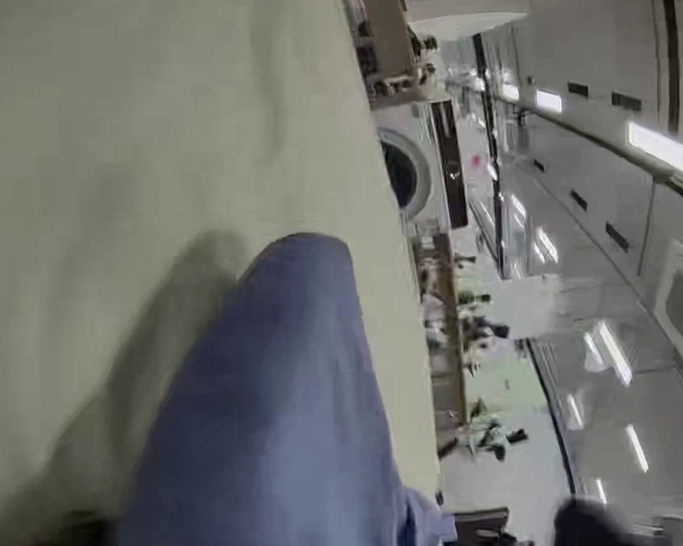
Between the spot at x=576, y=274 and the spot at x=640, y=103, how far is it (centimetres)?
385.5 cm

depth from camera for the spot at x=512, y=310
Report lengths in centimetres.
652.2 cm

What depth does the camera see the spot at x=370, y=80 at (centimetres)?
147.3 cm

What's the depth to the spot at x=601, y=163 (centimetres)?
643.8 cm

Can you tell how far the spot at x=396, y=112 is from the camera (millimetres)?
1289 mm

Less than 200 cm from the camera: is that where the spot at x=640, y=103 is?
no

